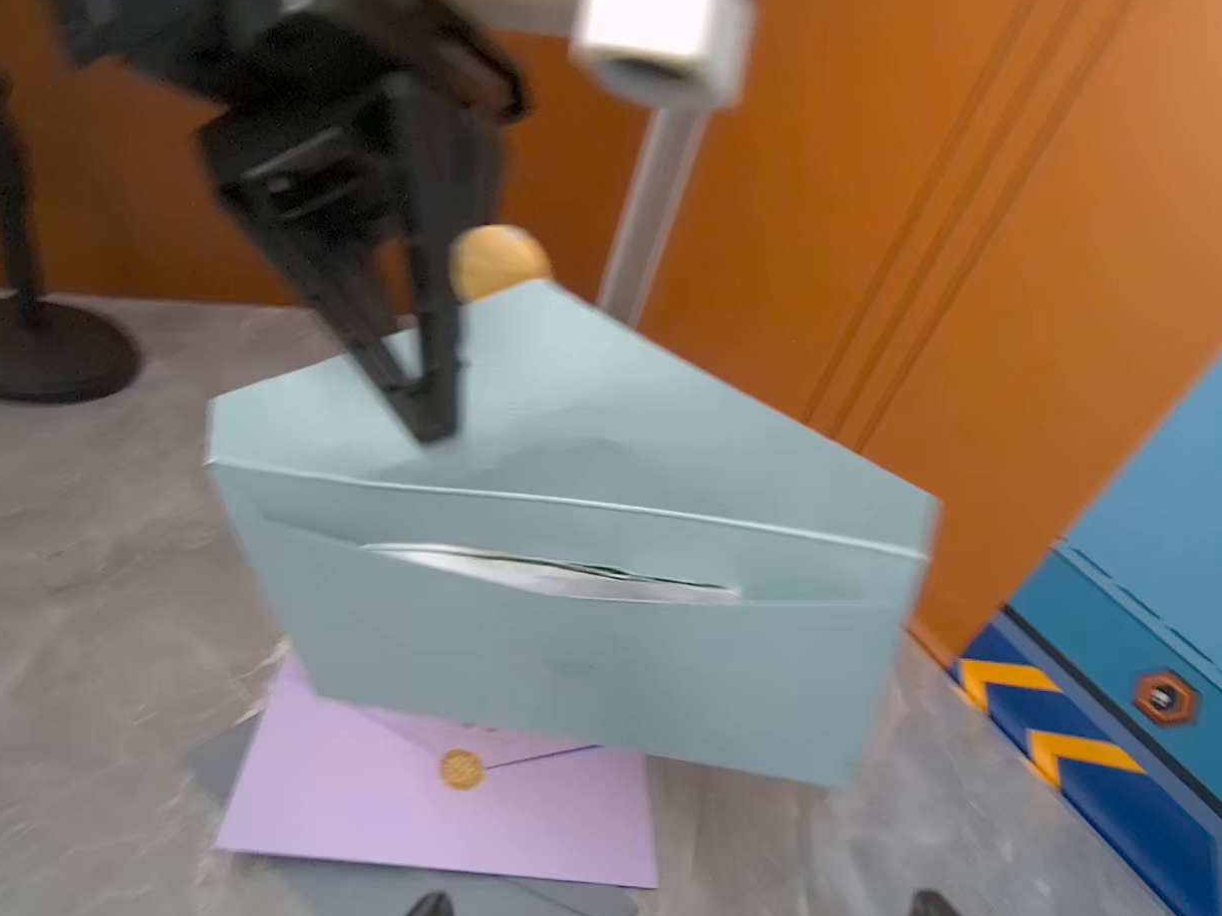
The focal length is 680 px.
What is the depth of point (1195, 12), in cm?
45.9
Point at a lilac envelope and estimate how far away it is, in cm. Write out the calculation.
Position in the image: (343, 791)
Edges: (247, 753), (648, 792)
Size in the image = √((648 - 247)² + (792 - 753)²) = 403 px
Physical size ≈ 21.9 cm
Distance from the camera = focal length × physical size / size in the image = 680 × 21.9 / 403 = 37.0 cm
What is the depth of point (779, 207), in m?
0.760
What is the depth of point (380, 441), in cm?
20.7
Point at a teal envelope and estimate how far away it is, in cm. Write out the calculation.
Position in the image: (611, 465)
Edges: (209, 449), (921, 575)
Size in the image = √((921 - 209)² + (575 - 449)²) = 723 px
Physical size ≈ 22.3 cm
Distance from the camera = focal length × physical size / size in the image = 680 × 22.3 / 723 = 21.0 cm
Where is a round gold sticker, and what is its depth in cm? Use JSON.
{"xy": [464, 770], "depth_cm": 37.7}
